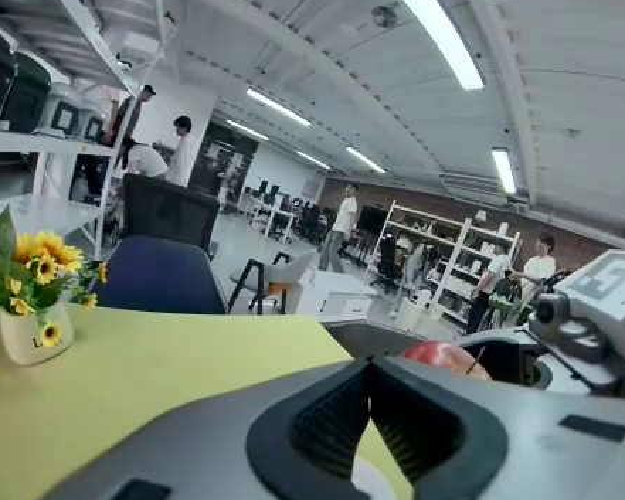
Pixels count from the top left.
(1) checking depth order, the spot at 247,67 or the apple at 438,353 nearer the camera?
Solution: I'd say the apple at 438,353.
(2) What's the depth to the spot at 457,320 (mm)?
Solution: Depth: 3255 mm.
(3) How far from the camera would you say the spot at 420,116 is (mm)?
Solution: About 2533 mm from the camera.
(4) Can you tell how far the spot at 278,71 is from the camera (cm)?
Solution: The depth is 286.4 cm.
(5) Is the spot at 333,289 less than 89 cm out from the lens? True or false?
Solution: False
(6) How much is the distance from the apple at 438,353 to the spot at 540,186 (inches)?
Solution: Close to 165.3 in.
